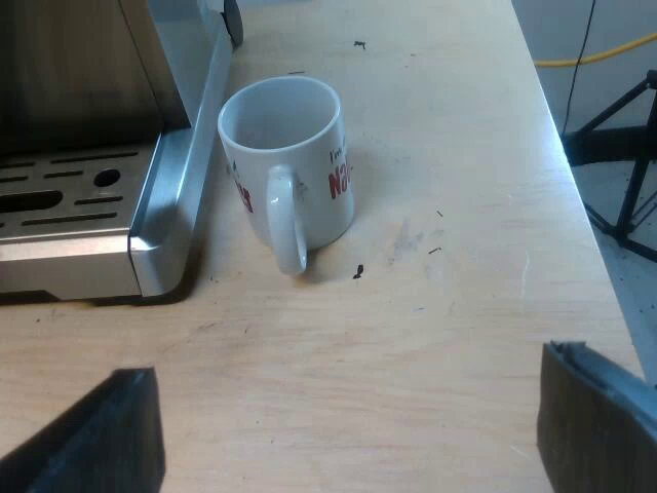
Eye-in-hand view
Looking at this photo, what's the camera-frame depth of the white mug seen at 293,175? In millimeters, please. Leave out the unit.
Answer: 392
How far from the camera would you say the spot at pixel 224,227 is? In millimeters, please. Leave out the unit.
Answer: 481
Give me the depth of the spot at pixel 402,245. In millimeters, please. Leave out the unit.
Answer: 447
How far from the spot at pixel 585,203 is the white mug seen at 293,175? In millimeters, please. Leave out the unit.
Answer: 1302
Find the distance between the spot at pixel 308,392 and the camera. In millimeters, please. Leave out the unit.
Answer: 377
